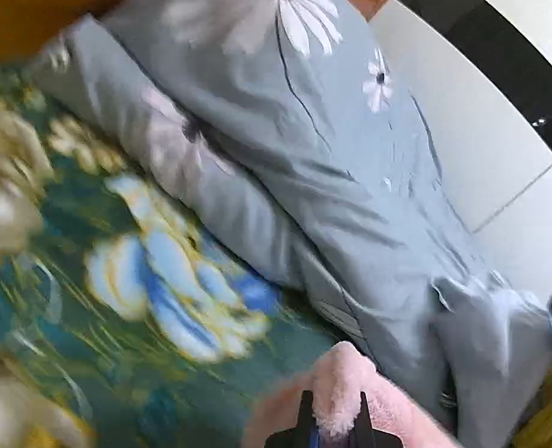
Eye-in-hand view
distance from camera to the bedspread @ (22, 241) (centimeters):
20.1
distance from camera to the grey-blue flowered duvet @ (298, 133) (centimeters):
26.7
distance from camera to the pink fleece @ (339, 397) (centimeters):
10.3
